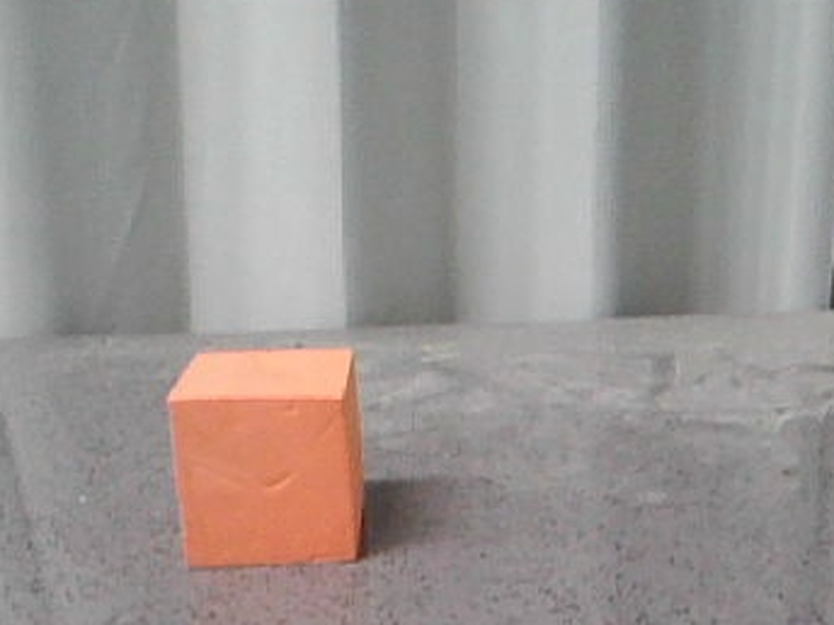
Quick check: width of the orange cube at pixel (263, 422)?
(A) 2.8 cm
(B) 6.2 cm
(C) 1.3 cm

B

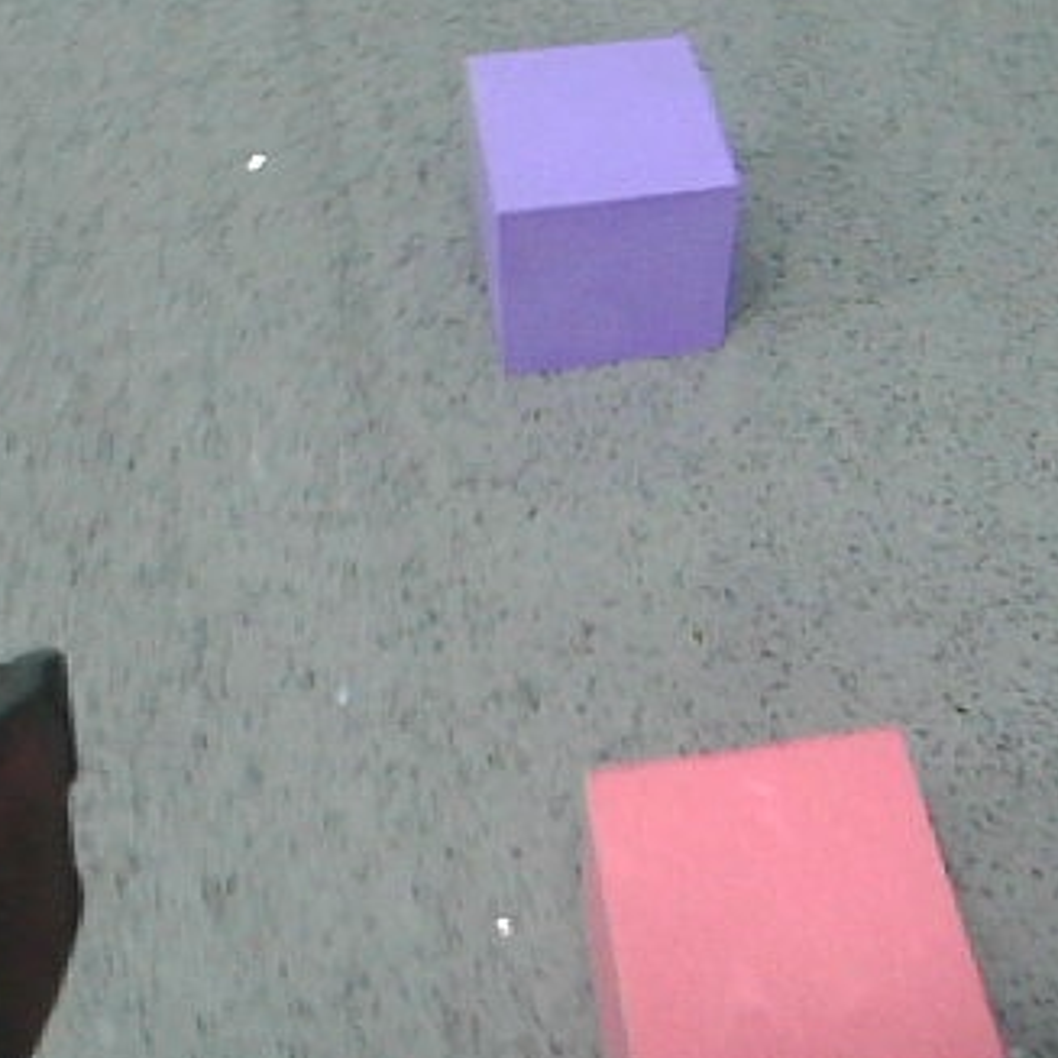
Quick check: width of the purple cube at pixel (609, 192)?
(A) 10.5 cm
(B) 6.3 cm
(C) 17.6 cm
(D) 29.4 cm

B

